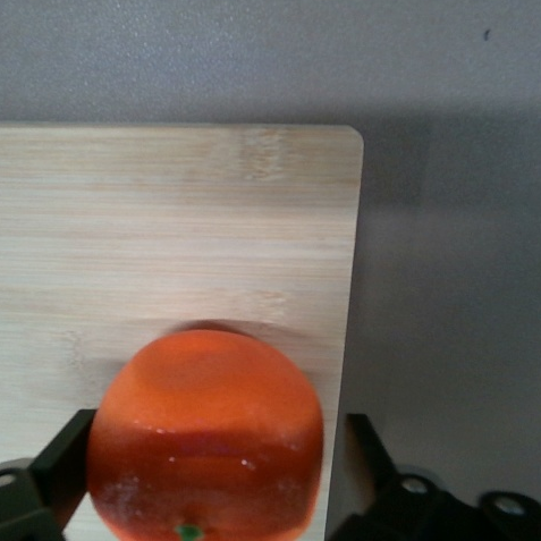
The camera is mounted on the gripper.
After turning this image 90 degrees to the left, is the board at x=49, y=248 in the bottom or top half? Bottom.
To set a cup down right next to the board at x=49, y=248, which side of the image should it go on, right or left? Left.
